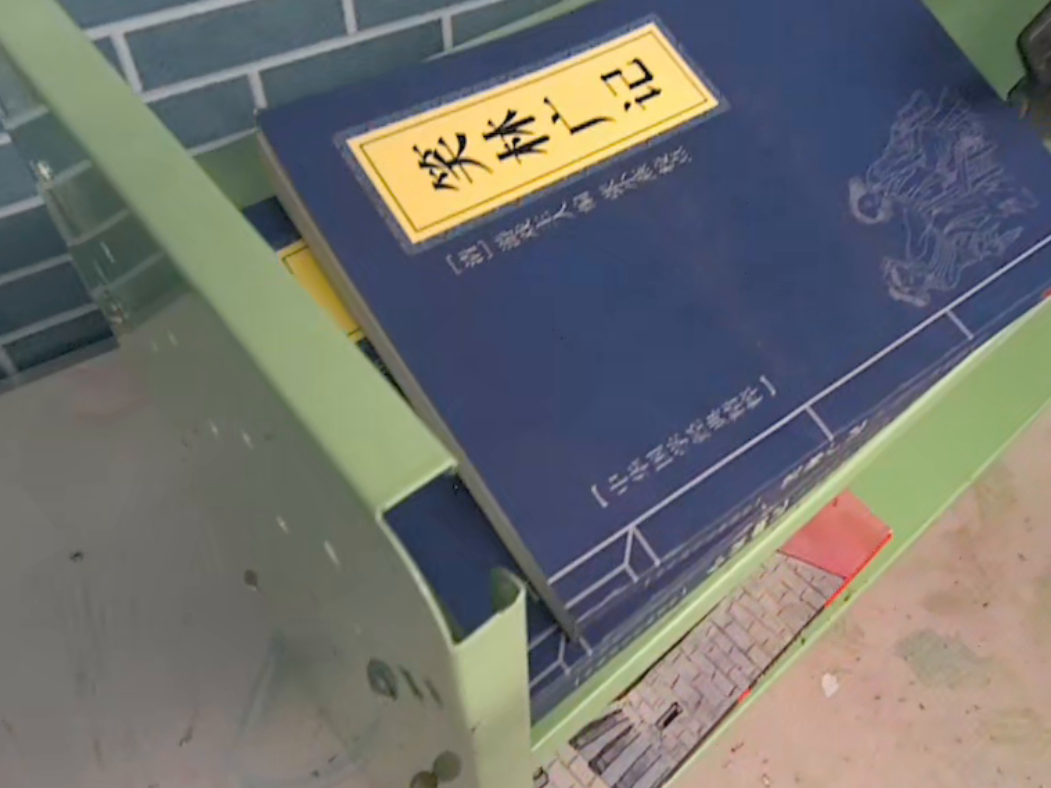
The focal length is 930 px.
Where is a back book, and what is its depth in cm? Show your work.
Location: (690, 218)
Edge pixels: (535, 29), (853, 443)
Size in the image = sqrt((853 - 535)^2 + (443 - 29)^2) = 522 px
Real size: about 13.7 cm
Distance = focal length * real size / size in the image = 930 * 13.7 / 522 = 24.4 cm
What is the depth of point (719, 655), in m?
0.353
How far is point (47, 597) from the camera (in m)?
0.481
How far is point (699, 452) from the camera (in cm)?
20.4
